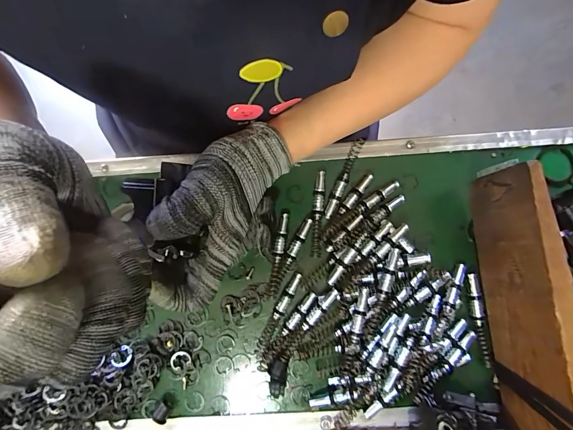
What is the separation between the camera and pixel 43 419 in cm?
30.8

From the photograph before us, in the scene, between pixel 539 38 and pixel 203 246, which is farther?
pixel 539 38

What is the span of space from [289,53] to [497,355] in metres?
0.306

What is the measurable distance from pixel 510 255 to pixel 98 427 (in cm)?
40.0

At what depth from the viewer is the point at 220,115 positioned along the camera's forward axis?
238 mm

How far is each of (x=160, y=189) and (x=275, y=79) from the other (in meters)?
0.104

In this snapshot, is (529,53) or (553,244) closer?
(553,244)

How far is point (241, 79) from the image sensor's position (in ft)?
0.673

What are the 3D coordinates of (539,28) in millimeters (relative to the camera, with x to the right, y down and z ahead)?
(862, -635, 1129)

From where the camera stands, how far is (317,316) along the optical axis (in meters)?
0.312

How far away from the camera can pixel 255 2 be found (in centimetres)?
17.6

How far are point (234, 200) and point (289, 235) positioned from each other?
0.130 m

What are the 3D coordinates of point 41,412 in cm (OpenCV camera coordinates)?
(-22.7, 18.3, 30.7)

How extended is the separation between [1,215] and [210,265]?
0.447 feet

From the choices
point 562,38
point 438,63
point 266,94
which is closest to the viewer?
point 266,94

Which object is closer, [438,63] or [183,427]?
[438,63]

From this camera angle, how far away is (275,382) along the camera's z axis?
1.006ft

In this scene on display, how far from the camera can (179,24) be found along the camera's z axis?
0.172 metres

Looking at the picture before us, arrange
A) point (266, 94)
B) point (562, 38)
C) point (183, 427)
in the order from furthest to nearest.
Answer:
1. point (562, 38)
2. point (183, 427)
3. point (266, 94)

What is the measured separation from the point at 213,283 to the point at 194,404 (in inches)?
6.62

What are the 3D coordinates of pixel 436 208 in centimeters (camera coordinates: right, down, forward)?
(15.2, -0.7, 33.4)

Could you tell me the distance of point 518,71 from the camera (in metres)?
1.180

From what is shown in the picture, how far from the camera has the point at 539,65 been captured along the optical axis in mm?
1141
